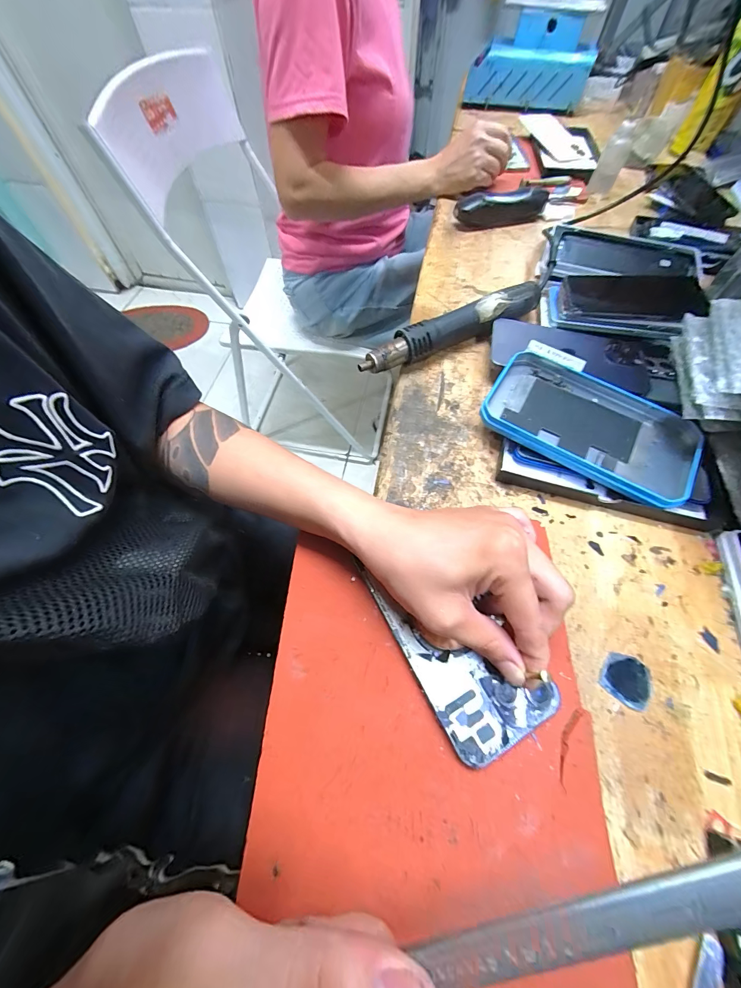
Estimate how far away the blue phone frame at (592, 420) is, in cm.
30.6
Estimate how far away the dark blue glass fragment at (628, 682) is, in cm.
23.0
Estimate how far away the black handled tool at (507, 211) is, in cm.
51.1
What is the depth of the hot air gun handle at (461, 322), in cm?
37.3
